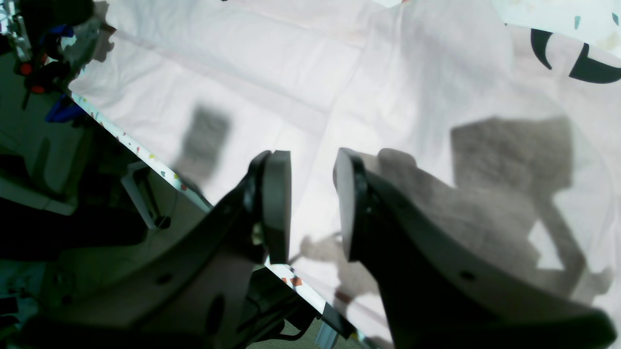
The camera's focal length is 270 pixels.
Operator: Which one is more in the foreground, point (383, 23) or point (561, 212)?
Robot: Of point (383, 23) and point (561, 212), the shallower in depth is point (561, 212).
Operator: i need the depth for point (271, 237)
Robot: Measured from the camera, point (271, 237) is 9.1 cm away.
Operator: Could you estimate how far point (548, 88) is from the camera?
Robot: The distance between the lens and point (548, 88) is 15.5 cm.
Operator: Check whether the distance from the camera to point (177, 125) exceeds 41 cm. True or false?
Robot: False
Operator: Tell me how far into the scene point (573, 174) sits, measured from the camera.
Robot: From the lens, point (573, 174) is about 14.7 cm away.
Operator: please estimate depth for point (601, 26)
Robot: From where the picture was taken, point (601, 26) is about 14.8 cm away.
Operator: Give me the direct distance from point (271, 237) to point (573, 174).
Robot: The segment joining point (271, 237) and point (573, 174) has a length of 17.1 cm.
